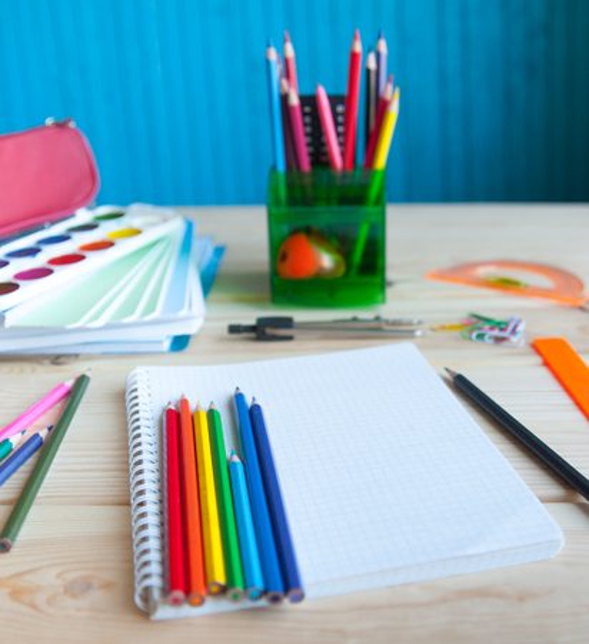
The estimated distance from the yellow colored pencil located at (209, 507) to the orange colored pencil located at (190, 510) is 8 mm.
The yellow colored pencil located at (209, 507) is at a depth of 407 mm.
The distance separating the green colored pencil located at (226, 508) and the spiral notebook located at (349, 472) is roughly 66 mm.
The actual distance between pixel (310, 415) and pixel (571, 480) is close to 131 mm.
